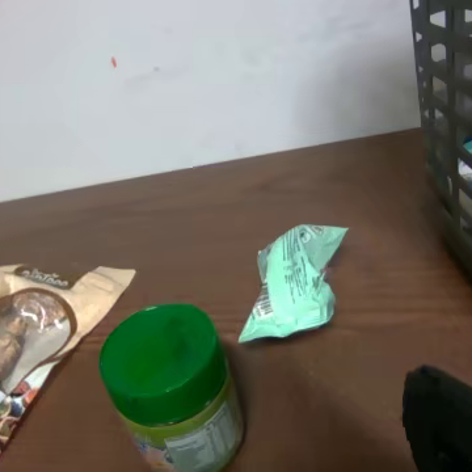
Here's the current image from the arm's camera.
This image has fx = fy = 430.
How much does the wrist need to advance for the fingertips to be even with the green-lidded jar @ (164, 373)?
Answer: 9.1 centimeters
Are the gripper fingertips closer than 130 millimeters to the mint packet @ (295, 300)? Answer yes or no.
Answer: no
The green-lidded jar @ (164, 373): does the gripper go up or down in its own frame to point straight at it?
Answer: down
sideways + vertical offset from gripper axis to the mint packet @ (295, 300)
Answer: right 6.9 centimeters; down 9.6 centimeters
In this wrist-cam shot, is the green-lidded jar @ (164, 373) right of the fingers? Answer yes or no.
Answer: no
